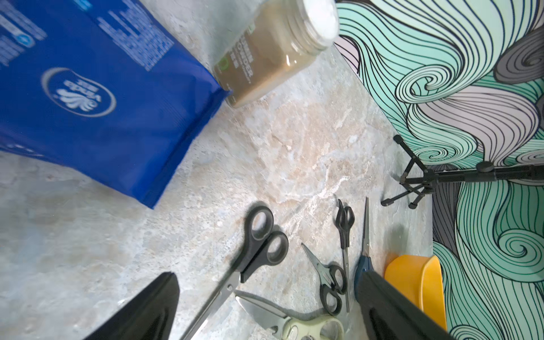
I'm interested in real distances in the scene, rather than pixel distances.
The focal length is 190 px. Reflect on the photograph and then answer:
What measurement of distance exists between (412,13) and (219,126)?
0.362 metres

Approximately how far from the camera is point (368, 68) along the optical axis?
0.404m

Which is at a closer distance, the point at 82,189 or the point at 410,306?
the point at 410,306

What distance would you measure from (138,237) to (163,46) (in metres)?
0.128

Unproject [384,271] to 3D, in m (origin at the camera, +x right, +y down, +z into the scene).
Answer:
(0.240, 0.188, 0.392)

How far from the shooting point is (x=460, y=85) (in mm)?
405

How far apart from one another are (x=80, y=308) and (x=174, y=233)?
0.063 m

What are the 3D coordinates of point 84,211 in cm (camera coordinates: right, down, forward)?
(-11.7, 2.3, 12.1)

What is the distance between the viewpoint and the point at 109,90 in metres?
0.110

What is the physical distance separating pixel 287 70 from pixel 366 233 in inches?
12.63

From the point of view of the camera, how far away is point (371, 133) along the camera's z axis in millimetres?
404

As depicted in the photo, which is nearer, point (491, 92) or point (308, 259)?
point (308, 259)

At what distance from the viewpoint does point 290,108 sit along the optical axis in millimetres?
249

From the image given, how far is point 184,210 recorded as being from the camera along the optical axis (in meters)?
0.158

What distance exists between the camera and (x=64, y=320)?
112mm

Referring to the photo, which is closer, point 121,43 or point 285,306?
point 121,43

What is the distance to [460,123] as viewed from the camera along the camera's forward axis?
49.8 centimetres

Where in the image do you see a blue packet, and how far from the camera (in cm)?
(88, 88), 10.3 cm
